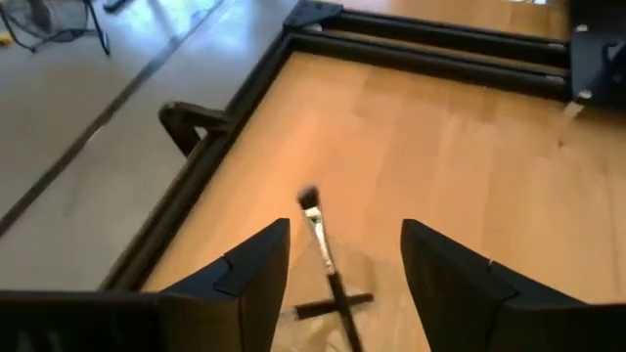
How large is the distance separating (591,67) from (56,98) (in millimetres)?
2113

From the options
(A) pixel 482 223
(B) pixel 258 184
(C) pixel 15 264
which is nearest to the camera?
(A) pixel 482 223

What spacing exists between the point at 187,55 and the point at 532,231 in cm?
180.8

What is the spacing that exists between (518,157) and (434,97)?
10.1 centimetres

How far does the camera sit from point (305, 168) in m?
0.296

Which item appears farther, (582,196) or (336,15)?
(336,15)

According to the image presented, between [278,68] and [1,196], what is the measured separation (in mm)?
1609

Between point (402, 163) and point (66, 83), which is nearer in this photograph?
point (402, 163)

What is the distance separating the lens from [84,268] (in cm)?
111.9

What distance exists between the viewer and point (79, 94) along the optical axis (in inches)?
64.34

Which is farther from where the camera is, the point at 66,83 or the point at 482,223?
the point at 66,83

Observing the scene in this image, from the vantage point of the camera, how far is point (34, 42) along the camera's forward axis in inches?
74.55

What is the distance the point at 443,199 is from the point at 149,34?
2141 millimetres

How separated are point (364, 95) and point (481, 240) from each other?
18.5cm

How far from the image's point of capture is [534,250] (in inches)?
9.47

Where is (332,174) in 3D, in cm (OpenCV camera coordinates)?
(1.5, -0.4, 29.1)

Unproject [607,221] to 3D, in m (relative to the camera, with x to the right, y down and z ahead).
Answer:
(0.232, 0.034, 0.249)

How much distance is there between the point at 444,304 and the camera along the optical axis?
75mm

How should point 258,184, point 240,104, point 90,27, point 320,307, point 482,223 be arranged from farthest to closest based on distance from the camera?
point 90,27 > point 240,104 > point 258,184 > point 482,223 > point 320,307

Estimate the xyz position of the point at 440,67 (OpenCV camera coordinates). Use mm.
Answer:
(135, -120, 342)

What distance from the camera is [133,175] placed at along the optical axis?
1.314 metres

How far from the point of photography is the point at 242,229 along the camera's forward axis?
268 mm

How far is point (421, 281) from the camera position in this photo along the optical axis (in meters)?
0.088
